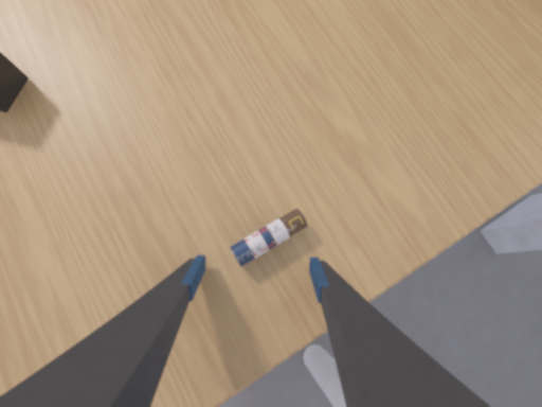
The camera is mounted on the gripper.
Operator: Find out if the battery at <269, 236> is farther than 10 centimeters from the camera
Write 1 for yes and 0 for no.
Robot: 1
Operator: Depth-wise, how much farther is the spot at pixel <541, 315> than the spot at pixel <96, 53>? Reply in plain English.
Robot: My estimate is 93.9 centimeters.
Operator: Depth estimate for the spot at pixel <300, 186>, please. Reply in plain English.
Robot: Estimated at 18.8 centimeters.
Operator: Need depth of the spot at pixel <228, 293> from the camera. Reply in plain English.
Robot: Maybe 16.4 centimeters.
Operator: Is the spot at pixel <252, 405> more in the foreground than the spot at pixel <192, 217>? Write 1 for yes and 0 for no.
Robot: 0
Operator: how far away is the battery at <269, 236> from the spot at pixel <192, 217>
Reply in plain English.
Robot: Estimated: 5.4 centimeters.
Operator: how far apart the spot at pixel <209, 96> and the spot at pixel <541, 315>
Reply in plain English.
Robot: Best guess: 163.8 centimeters.
